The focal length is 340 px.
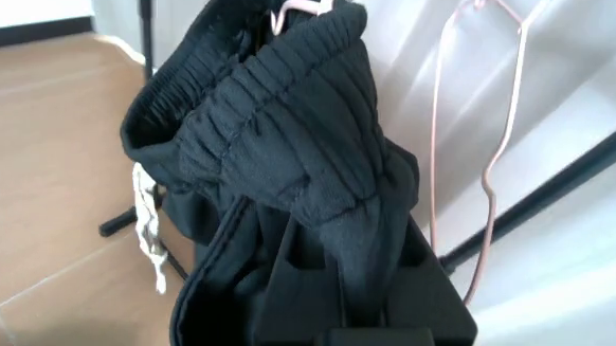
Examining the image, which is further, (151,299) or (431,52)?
(151,299)

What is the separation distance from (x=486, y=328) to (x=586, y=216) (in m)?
0.44

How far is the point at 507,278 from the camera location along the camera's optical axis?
0.73 metres

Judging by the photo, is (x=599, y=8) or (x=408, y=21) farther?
(x=408, y=21)

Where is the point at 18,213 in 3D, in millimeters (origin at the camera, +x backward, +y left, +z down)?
(-1147, 977, 136)

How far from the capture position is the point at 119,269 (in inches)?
44.95

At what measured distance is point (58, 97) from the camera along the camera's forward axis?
150.0 centimetres

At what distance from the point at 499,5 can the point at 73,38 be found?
196.6cm

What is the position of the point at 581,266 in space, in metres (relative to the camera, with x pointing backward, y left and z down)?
(-0.608, -0.511, 0.174)

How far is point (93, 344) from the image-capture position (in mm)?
994

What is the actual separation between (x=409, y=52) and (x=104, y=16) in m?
1.64

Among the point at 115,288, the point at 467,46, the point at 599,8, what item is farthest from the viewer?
the point at 115,288

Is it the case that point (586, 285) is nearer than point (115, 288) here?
Yes

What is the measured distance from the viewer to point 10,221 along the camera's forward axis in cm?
112.1

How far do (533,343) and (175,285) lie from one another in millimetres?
1062

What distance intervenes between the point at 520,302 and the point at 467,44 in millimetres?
572

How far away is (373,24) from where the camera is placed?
2.285ft

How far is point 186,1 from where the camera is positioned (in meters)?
1.12

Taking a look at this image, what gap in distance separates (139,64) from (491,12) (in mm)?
1702

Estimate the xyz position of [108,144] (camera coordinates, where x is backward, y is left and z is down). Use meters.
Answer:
(-1.432, 0.838, -0.119)

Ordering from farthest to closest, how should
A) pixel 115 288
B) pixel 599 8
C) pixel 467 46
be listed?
pixel 115 288 → pixel 467 46 → pixel 599 8

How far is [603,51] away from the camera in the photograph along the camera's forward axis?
0.47 metres

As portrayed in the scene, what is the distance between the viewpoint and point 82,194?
1260 millimetres
